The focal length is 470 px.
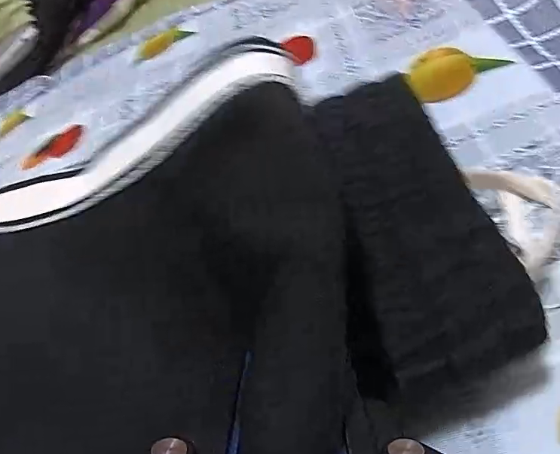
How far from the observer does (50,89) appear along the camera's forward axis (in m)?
0.568

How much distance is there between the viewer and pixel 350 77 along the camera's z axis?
1.096ft

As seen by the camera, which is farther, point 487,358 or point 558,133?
point 558,133

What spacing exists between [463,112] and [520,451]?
7.83 inches

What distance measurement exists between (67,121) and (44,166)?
74 millimetres

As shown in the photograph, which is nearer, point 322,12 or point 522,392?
point 522,392

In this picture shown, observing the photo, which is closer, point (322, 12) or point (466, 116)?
point (466, 116)

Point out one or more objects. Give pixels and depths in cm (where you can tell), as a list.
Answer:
- black pants (98,304): 18.1 cm
- white cord (527,214)

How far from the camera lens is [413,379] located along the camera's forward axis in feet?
0.423

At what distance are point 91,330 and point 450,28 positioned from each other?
0.326m

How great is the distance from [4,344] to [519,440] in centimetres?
21.6

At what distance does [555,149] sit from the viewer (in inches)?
8.38

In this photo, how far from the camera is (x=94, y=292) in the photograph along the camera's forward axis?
0.185 metres

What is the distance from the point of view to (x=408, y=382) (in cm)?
12.9

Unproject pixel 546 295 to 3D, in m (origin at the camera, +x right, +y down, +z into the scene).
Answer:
(0.106, 0.026, 0.162)

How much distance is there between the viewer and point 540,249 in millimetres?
172

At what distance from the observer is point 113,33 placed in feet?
2.324

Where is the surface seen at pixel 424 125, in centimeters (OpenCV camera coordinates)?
(6.3, -4.5, 19.4)
